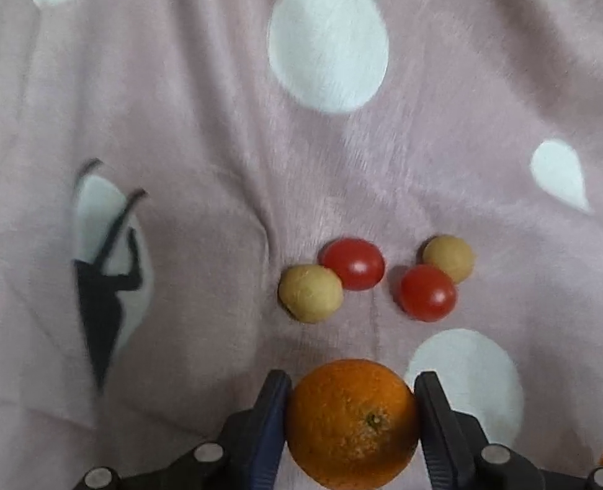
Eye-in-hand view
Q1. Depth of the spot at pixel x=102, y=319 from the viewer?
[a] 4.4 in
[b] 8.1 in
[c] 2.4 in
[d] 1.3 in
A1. [a] 4.4 in

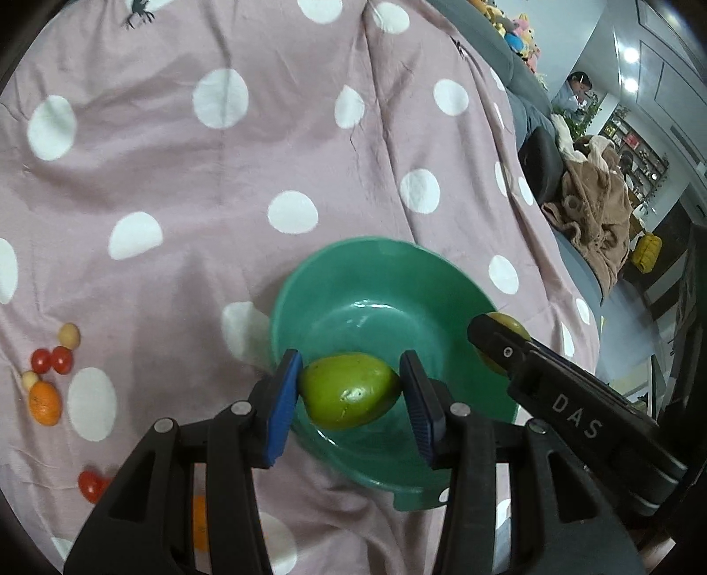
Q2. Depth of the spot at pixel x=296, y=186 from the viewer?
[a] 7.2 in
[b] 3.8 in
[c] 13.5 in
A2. [c] 13.5 in

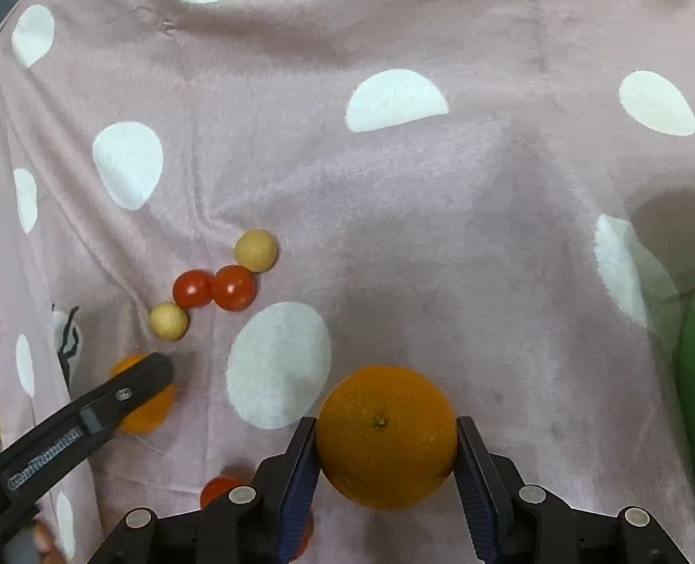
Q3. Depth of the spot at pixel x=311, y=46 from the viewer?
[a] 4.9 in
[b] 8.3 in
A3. [b] 8.3 in

